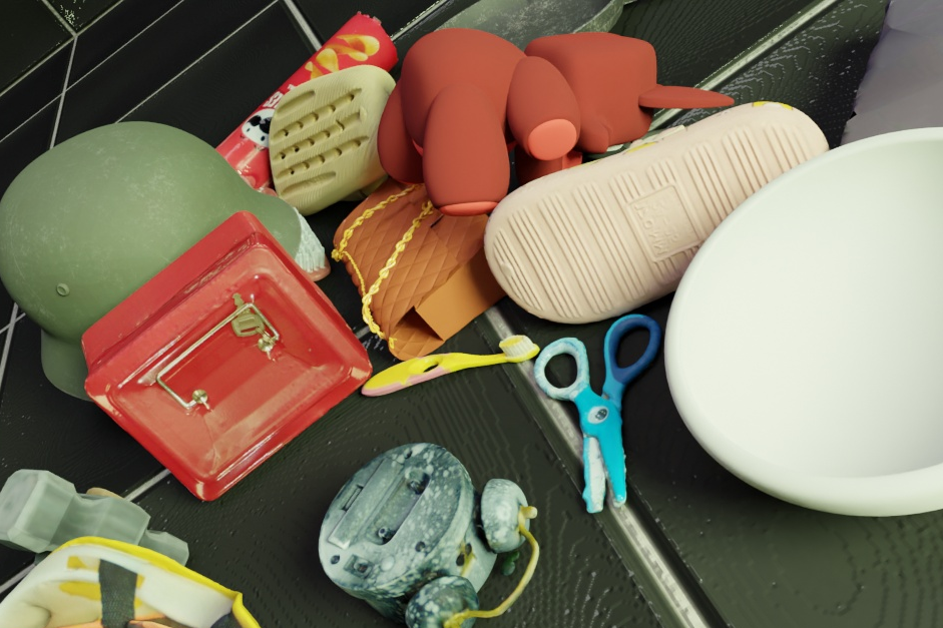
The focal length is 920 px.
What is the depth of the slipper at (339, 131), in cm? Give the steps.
Opposite edges: (330, 73), (330, 205)
Physical size parallel to the image plane ≈ 11.5 cm
Size in the image = 205 − 73 = 132 px
Depth = focal length × physical size ÷ size in the image = 920 × 11.5 ÷ 132 = 80.2 cm
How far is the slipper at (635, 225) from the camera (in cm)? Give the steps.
Opposite edges: (491, 273), (829, 146)
Physical size parallel to the image plane ≈ 21.1 cm
Size in the image = √((829 − 491)² + (273 − 146)²) = 361 px
Depth = focal length × physical size ÷ size in the image = 920 × 21.1 ÷ 361 = 53.8 cm
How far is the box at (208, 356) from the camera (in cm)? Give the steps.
Opposite edges: (124, 431), (314, 282)
Physical size parallel to the image plane ≈ 17.0 cm
Size in the image = √((314 − 124)² + (431 − 282)²) = 241 px
Depth = focal length × physical size ÷ size in the image = 920 × 17.0 ÷ 241 = 64.9 cm
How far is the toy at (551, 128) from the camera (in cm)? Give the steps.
Opposite edges: (380, 164), (650, 42)
Physical size parallel to the image plane ≈ 19.7 cm
Size in the image = √((650 − 380)² + (164 − 42)²) = 296 px
Depth = focal length × physical size ÷ size in the image = 920 × 19.7 ÷ 296 = 61.2 cm
